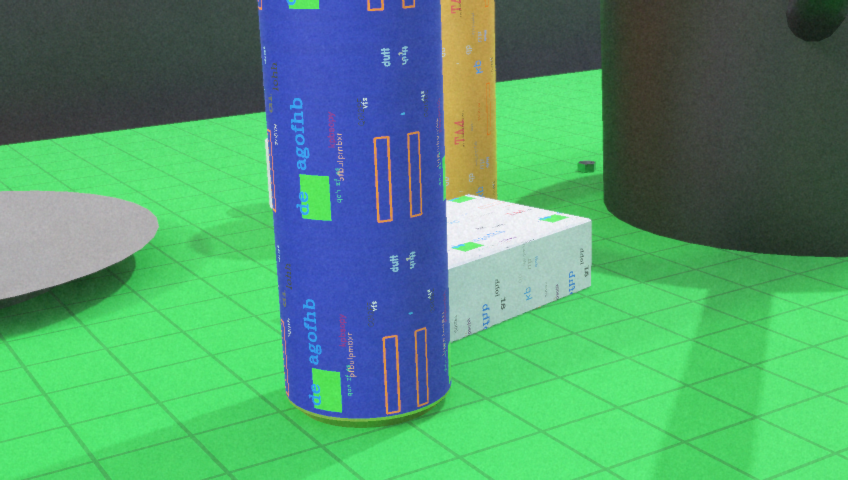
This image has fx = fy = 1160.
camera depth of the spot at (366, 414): 13.7 in.
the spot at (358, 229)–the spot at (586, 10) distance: 35.8 in.
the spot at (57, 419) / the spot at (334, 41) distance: 6.0 in.
